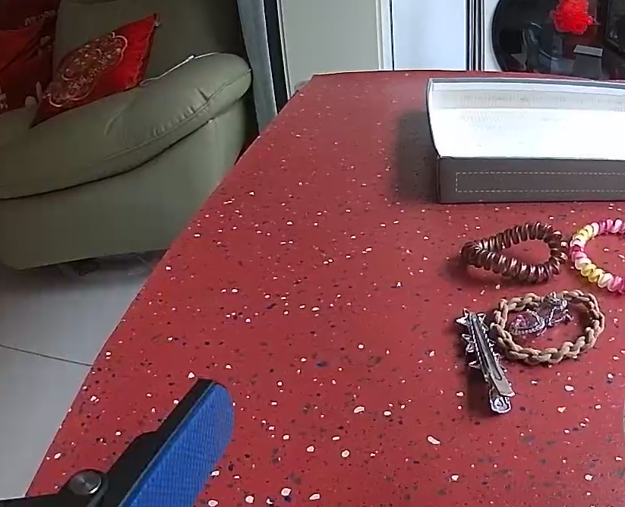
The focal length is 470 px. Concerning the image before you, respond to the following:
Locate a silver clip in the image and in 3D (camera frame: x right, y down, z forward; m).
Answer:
[487,364], at (0.078, 0.051, 0.198)

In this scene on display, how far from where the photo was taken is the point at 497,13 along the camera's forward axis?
3.900 feet

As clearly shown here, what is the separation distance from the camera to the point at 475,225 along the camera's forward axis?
29.8cm

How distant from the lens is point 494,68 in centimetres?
129.5

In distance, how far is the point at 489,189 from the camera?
31.0cm

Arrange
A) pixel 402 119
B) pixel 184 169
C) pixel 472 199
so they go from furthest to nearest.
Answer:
1. pixel 184 169
2. pixel 402 119
3. pixel 472 199

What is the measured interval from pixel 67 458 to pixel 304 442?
0.420 ft

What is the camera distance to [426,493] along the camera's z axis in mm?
161

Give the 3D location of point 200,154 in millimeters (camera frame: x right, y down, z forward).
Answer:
(-263, -222, 1045)

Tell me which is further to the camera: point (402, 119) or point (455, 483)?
point (402, 119)

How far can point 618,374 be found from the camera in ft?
0.592

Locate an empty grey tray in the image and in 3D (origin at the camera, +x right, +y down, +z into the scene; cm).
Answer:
(604, 186), at (20.8, -5.0, 28.7)

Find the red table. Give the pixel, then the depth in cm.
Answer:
(346,489), 17.0 cm

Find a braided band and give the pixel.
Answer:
[547,326]

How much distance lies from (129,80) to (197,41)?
0.842 ft

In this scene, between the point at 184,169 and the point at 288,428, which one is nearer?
the point at 288,428

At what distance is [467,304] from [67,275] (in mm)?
1447

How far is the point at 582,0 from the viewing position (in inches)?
42.50

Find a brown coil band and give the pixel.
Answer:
[513,254]

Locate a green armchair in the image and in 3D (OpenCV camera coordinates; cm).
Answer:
(103, 140), at (-50.7, -25.6, 101.5)

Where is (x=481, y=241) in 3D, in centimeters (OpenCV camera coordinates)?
(9.9, -0.7, 26.4)

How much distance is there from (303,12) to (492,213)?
0.996 metres

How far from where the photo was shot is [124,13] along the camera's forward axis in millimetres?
1416
